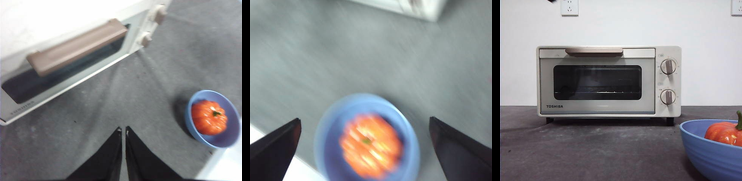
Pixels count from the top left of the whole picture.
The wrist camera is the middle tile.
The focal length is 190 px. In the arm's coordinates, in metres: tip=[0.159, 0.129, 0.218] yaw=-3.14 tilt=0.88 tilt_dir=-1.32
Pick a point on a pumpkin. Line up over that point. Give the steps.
Pumpkin: pixel (370, 144)
Going straight down, the gripper lands at: (398, 153)
Offset right in the image: about -0.037 m
Offset up in the image: about 0.009 m
Image right, in the arm's axes = (cos(yaw), sin(yaw)) = (cos(-3.14), sin(-3.14)) = (-1.000, -0.002)
Image up, in the arm's axes = (-sin(yaw), cos(yaw)) = (0.002, -1.000)
Move = offset right * image right + offset up * image up = -0.037 * (-1.000, -0.002) + 0.009 * (0.002, -1.000) = (0.037, -0.009) m
Target = tip + move = (0.159, 0.129) + (0.037, -0.009) = (0.196, 0.120) m
Distance to move = sqrt(0.037^2 + (-0.009)^2) = 0.038 m
Lined up before the move (within 0.02 m)? 0.038 >= 0.02, so no
